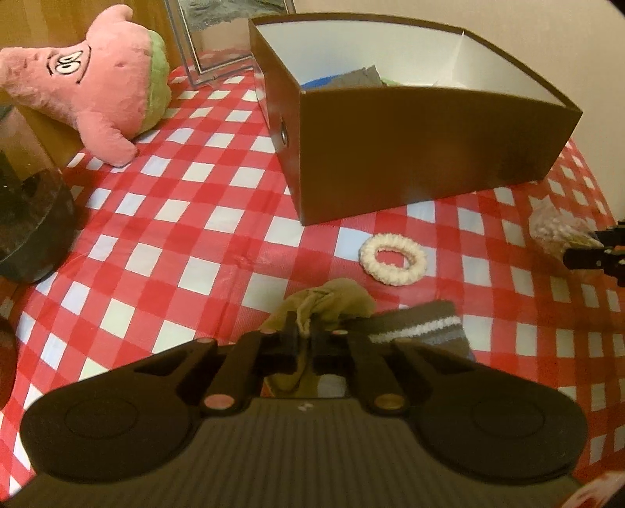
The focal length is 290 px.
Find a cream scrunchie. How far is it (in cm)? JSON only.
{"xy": [389, 274], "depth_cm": 19.9}
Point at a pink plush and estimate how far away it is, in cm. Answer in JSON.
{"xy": [96, 85], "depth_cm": 21.2}
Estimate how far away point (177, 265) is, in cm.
21.5
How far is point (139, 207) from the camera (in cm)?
25.0
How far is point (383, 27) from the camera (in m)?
0.307
